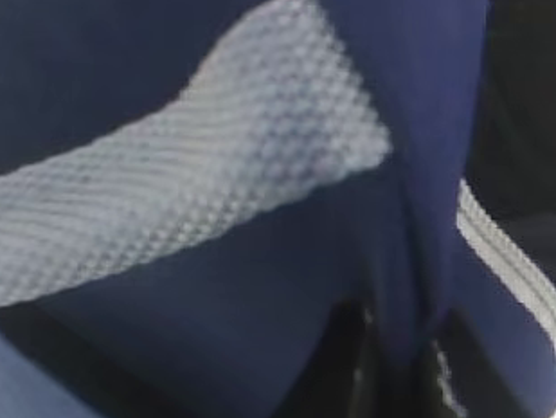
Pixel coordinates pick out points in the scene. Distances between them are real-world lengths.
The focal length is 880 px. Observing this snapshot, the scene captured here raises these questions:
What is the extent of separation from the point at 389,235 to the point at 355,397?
0.057 ft

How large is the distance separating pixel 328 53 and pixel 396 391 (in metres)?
0.040

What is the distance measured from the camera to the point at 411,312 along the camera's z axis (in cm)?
9.9

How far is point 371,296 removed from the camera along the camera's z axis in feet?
0.333

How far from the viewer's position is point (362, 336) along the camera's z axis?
0.105m

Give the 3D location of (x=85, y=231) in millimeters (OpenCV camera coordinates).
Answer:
(-21, 2, 102)

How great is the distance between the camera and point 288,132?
9.3cm

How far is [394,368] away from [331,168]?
0.026 meters

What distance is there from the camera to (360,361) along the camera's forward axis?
99 millimetres

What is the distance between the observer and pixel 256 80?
0.304 ft

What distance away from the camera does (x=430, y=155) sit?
0.092m

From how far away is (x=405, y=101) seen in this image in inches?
3.56

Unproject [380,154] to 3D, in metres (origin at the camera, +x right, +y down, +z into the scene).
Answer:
(0.011, -0.006, 0.092)

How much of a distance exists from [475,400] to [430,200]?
0.82 inches

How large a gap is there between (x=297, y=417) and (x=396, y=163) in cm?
2.7

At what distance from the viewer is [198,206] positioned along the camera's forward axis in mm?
98

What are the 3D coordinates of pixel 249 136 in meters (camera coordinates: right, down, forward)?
(-0.003, -0.008, 0.094)
